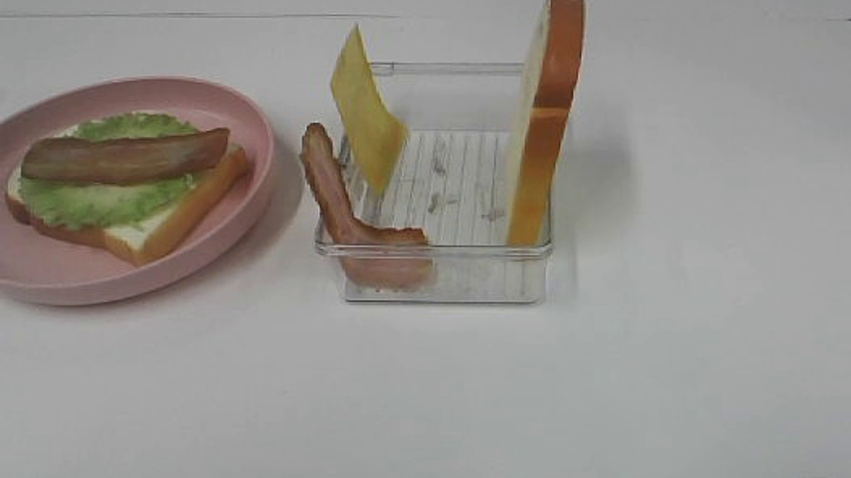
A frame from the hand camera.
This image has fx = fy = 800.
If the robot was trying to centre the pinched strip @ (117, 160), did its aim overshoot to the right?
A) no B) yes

B

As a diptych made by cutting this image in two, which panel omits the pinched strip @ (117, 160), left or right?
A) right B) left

A

